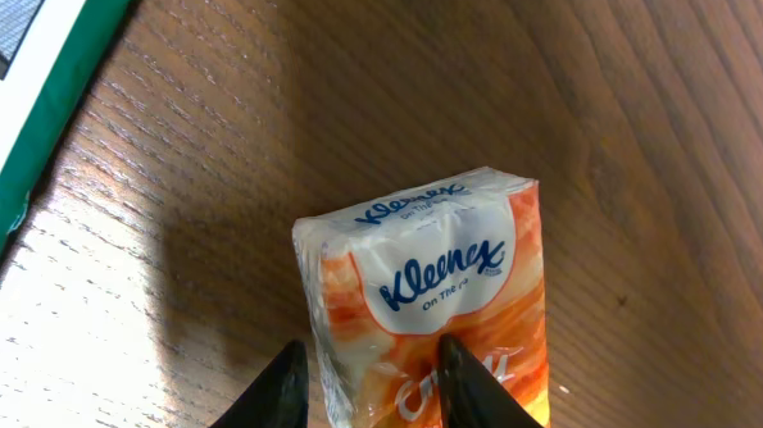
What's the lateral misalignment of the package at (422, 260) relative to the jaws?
Right: 1 cm
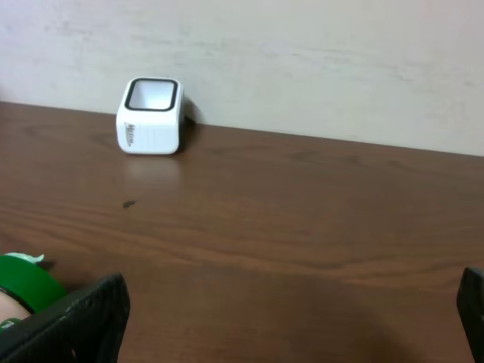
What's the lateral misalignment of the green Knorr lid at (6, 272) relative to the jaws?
Left: 19 cm
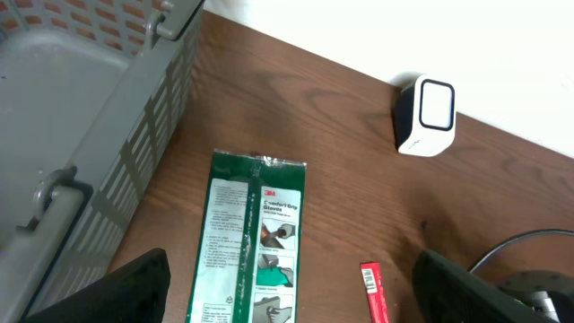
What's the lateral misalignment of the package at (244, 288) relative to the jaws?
Left: 6 cm
